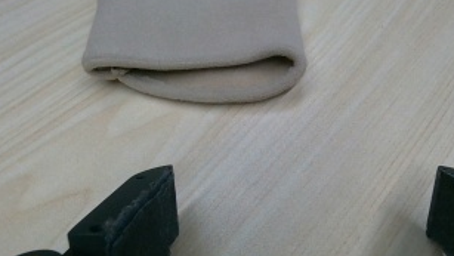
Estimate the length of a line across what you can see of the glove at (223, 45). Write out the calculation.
True size ≈ 8.7 cm
Endpoints: (87, 45), (302, 45)
Size in the image = 302 − 87 = 215 px
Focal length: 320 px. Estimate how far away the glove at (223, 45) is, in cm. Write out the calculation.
Distance from the camera = focal length × true size ÷ size in the image = 320 × 8.7 ÷ 215 = 12.9 cm
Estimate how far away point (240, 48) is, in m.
0.13
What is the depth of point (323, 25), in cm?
15.0
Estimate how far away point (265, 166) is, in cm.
11.6
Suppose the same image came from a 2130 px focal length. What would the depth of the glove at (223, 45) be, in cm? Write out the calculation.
Distance from the camera = focal length × true size ÷ size in the image = 2130 × 8.7 ÷ 215 = 86.2 cm
